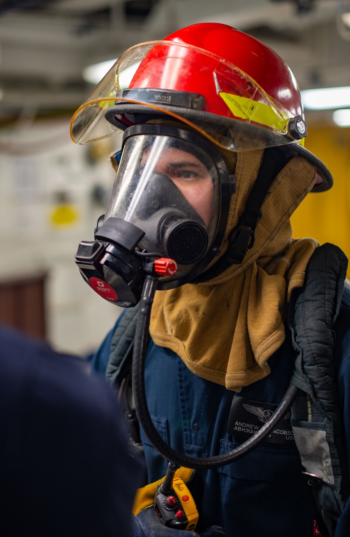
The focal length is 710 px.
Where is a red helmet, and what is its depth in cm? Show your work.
Location: (201, 91)
Edges: (98, 85), (300, 100)
Span in the image = √((300 - 98)² + (100 - 85)²) = 203 px
Physical span ≈ 29.3 cm
Depth = focal length · physical span / span in the image = 710 · 29.3 / 203 = 102.5 cm
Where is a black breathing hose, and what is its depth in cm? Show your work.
Location: (145, 410)
Edges: (134, 341), (238, 457)
Span in the image = √((238 - 134)² + (457 - 341)²) = 156 px
Physical span ≈ 20.0 cm
Depth = focal length · physical span / span in the image = 710 · 20.0 / 156 = 91.0 cm
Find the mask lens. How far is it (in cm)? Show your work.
Location: (168, 196)
Edges: (141, 134), (196, 263)
Span in the image = √((196 - 141)² + (263 - 134)²) = 140 px
Physical span ≈ 20.0 cm
Depth = focal length · physical span / span in the image = 710 · 20.0 / 140 = 101.4 cm
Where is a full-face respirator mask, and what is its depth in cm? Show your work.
Location: (157, 214)
Edges: (111, 301), (199, 137)
Span in the image = √((199 - 111)² + (301 - 137)²) = 186 px
Physical span ≈ 26.6 cm
Depth = focal length · physical span / span in the image = 710 · 26.6 / 186 = 101.5 cm
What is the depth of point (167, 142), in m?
1.024
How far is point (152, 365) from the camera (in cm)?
113.0
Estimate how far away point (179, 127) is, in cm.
102.1
